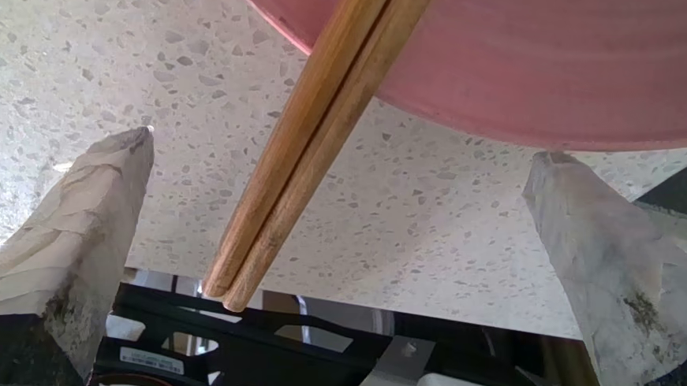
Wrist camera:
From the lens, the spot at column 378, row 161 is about 17.4 centimetres away.
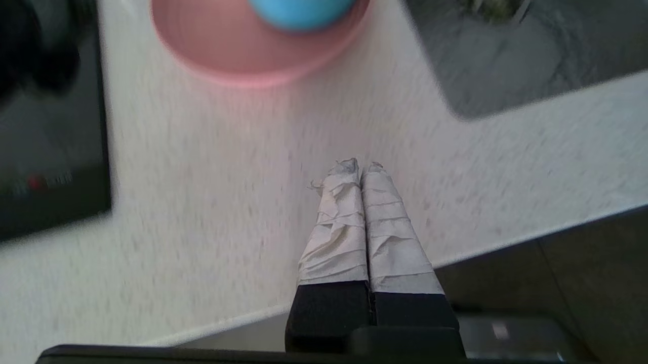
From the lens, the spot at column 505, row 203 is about 24.8 centimetres away.
